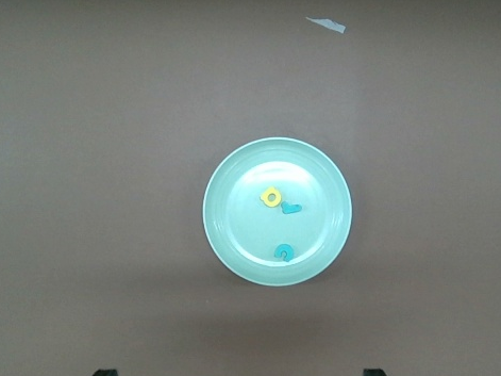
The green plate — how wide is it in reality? 7.8 inches
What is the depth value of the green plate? 22.2 inches
